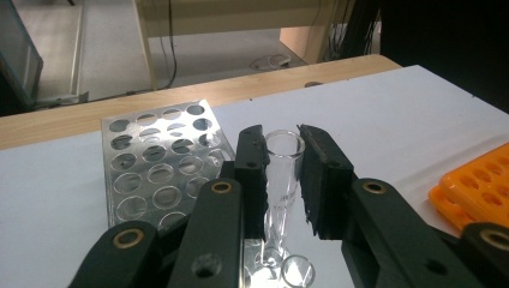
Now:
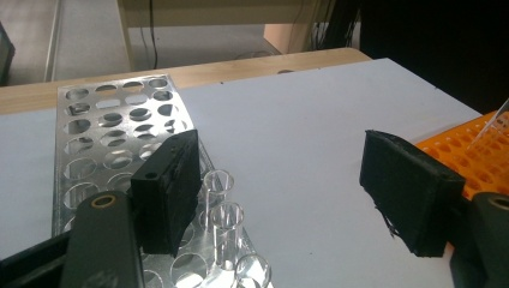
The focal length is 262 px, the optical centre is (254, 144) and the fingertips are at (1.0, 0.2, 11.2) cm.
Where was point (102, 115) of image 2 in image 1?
[146, 146]
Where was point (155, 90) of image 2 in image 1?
[194, 117]
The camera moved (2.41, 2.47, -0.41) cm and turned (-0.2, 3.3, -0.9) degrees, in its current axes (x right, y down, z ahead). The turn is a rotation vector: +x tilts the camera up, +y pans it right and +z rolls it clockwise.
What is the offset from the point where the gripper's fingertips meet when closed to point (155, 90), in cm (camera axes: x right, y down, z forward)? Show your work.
In image 1: (194, 117)
Lens distortion: small
With the camera's turn undone = (194, 117) rotated by (0.2, -3.3, 0.9) degrees = (178, 115)
Disparity in y = 115 - 90 = 25 px
Pixels from centre = 115 - 144 = -29 px
Depth = (focal length * move down - pixels from centre * move ahead) / disparity = (262 * 2.47 - (-29) * (-0.41)) / 25 = (647.14 - 11.89) / 25 = 635.25 / 25 = 25.4 cm
Right of the camera = (x - centre x) * depth / focal length = (155 - 254) * 25.4 / 262 = -9.6 cm
Down from the camera = (y - centre y) * depth / focal length = (90 - 144) * 25.4 / 262 = -5.2 cm
Offset = (right, down, depth) - fingertips = (-9.6, -5.2, 25.4) - (1.0, 0.2, 11.2) = (-10.6, -5.4, 14.2) cm
Would the fingertips close on that exact spot? no
